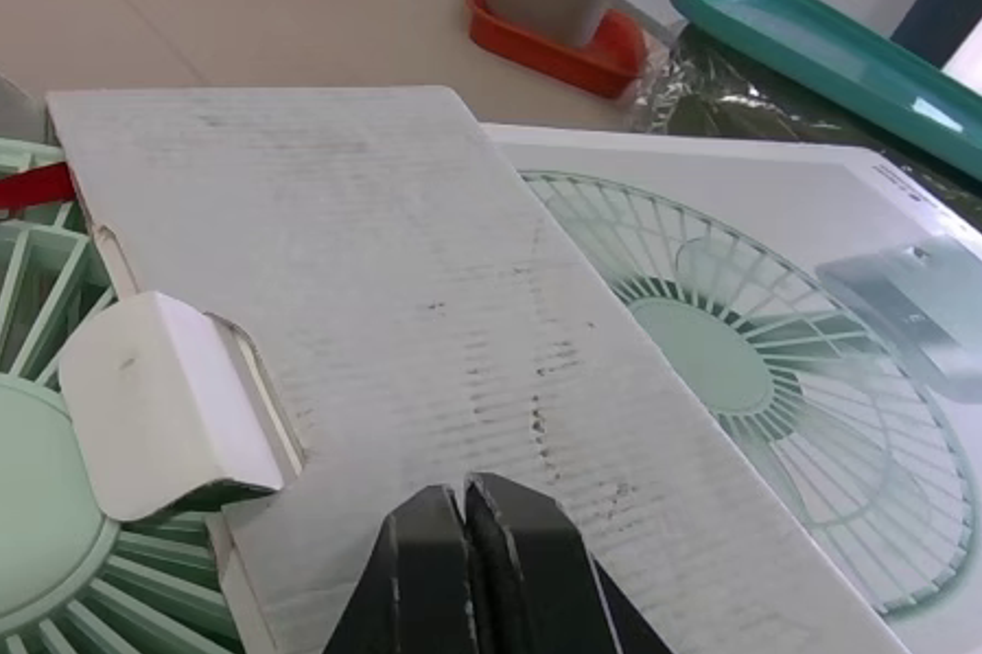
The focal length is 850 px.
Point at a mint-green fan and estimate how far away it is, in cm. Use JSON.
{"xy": [805, 386], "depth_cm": 15.2}
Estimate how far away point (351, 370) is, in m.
0.117
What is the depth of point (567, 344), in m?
0.140
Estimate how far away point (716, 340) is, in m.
0.160
